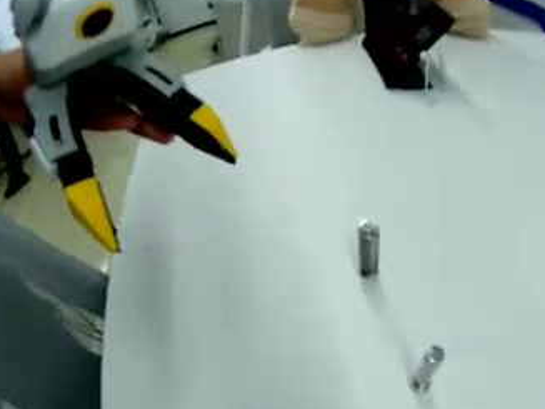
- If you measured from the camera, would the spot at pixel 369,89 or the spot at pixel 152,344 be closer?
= spot at pixel 152,344
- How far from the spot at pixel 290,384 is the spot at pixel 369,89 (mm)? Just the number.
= 424
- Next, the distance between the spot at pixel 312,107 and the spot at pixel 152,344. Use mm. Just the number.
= 363
